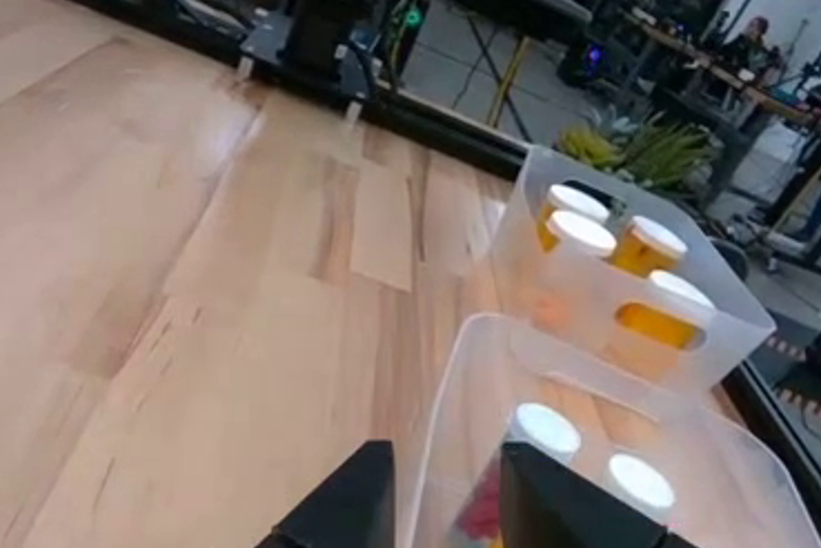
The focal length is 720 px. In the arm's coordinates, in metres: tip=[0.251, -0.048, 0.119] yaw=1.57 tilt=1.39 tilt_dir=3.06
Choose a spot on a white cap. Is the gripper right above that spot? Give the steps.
White cap: pixel (566, 197)
Spot straight below the gripper: below the image
Error right in the image ≈ 0.150 m
Error up in the image ≈ 0.405 m
Image right, in the arm's axes = (cos(yaw), sin(yaw)) = (cos(1.57), sin(1.57)) = (0.001, 1.000)
Image up, in the arm's axes = (-sin(yaw), cos(yaw)) = (-1.000, 0.001)
Move = error right × image right + error up × image up = 0.150 × (0.001, 1.000) + 0.405 × (-1.000, 0.001) = (-0.405, 0.150) m
Goal = tip + move = (0.251, -0.048) + (-0.405, 0.150) = (-0.154, 0.102) m
Distance to move = √((-0.405)² + 0.150²) = 0.432 m
Lined up (within 0.02 m)? 0.432 ≥ 0.02, so no
